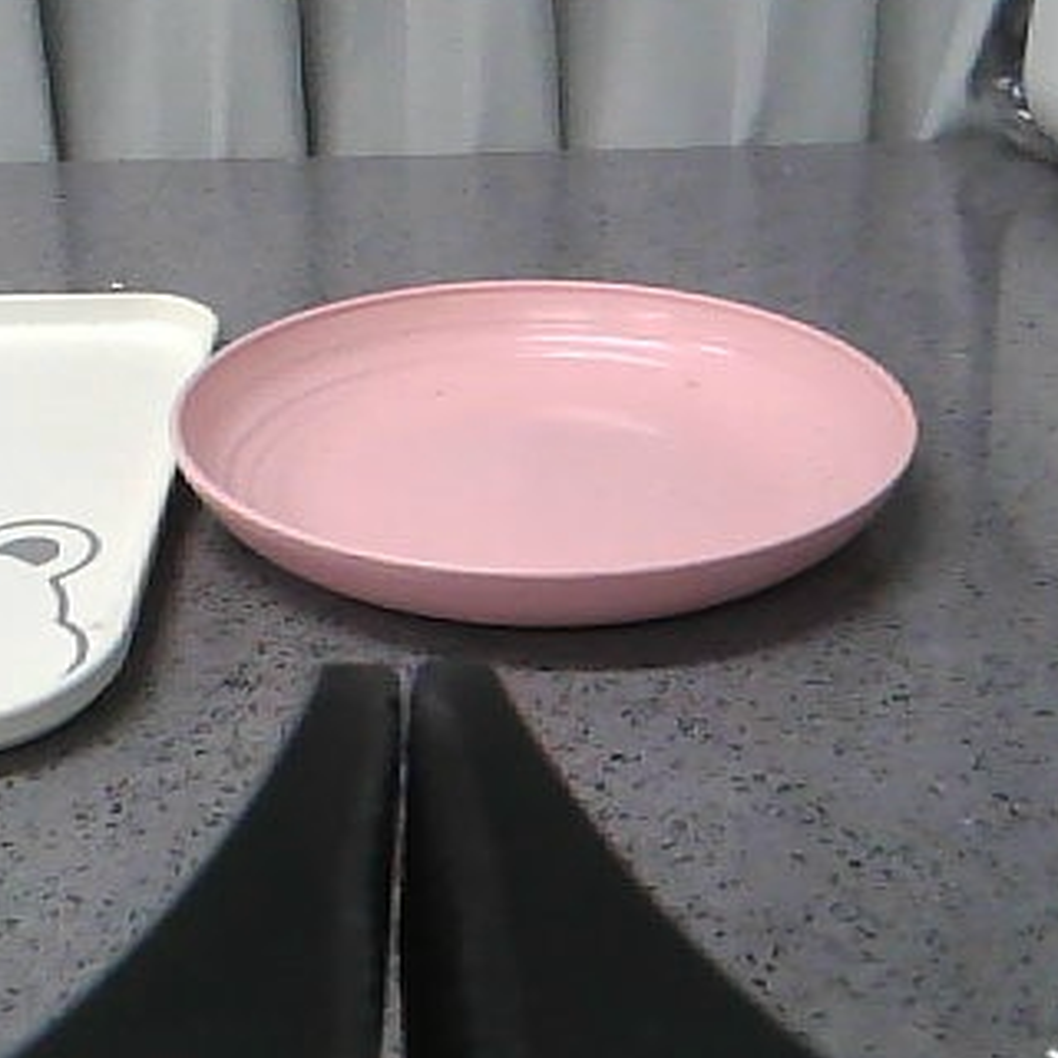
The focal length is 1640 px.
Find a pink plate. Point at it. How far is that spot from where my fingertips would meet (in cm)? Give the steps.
Where the fingertips would meet: at (408, 784), depth ≈ 12.0 cm
Pink plate: at (451, 451), depth ≈ 46.0 cm
Forward = object depth - fingertip depth = 46.0 - 12.0 = 34.0 cm
Right of the fingertips ≈ 1.2 cm
Down from the fingertips ≈ -0.9 cm
Straight-line distance = sqrt(forward^2 + right^2 + down^2) = sqrt(34.0^2 + 1.2^2 + (-0.9)^2) = 34.0 cm
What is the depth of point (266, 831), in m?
0.091
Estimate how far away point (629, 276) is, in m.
0.630
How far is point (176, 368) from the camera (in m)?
0.519
